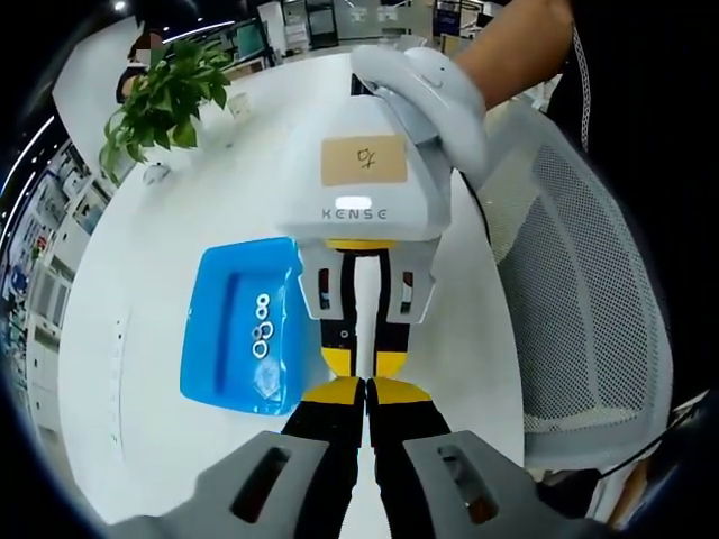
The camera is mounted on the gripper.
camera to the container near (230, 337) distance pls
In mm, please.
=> 232 mm.
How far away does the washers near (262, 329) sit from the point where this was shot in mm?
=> 236 mm.
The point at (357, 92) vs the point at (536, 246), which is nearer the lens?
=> The point at (357, 92).
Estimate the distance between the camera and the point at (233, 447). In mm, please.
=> 171 mm.
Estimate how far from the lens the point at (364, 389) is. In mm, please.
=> 114 mm.
